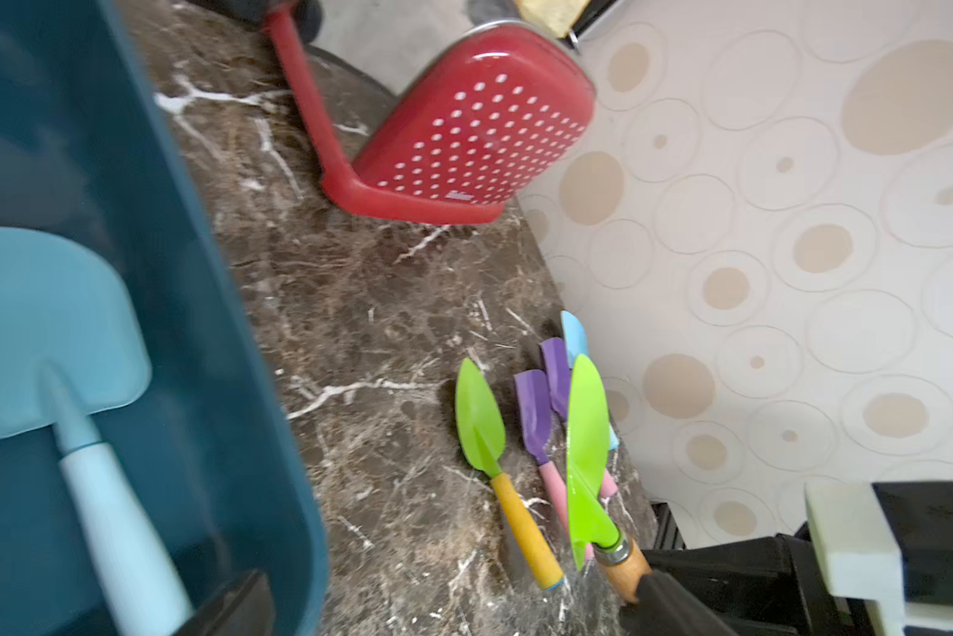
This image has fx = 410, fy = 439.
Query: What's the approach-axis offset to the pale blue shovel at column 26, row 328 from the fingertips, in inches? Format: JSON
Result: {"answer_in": 4.2}
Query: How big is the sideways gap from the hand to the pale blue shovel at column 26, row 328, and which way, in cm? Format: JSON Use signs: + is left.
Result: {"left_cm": 19.0}
